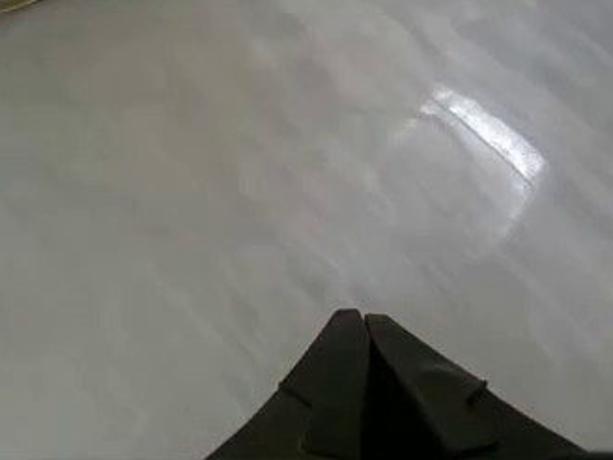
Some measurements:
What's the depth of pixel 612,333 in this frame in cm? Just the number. 12.3
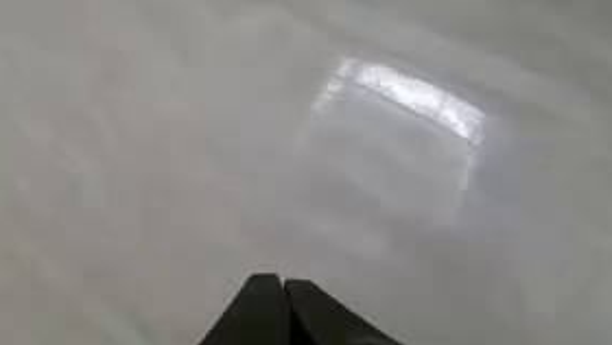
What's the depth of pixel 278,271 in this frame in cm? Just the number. 14.0
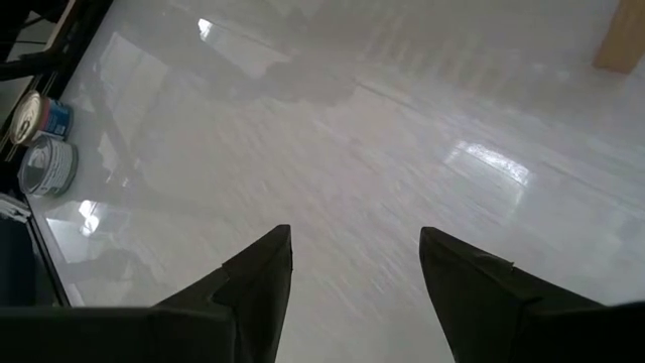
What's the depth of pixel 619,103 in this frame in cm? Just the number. 18.3
